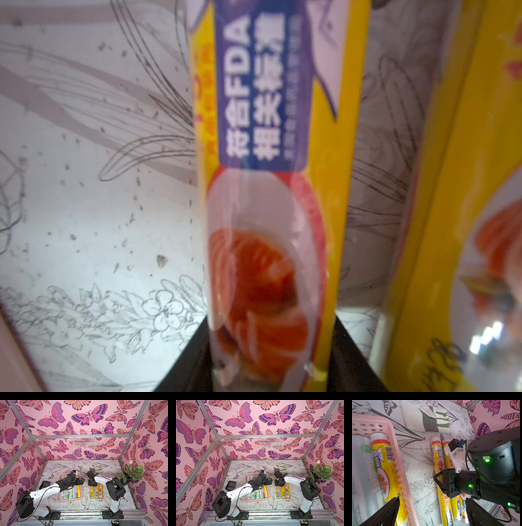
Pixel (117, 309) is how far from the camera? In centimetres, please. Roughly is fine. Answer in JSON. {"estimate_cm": 12}
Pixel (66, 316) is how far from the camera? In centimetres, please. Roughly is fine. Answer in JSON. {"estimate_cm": 12}
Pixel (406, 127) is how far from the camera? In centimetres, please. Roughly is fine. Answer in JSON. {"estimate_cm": 8}
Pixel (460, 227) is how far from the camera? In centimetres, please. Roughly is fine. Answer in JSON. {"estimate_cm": 5}
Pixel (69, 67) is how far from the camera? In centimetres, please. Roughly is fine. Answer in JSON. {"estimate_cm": 9}
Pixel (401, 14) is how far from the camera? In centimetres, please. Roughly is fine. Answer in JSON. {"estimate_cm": 7}
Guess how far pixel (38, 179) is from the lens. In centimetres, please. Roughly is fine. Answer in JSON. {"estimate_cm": 10}
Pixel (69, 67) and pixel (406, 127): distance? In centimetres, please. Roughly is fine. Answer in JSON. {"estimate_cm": 13}
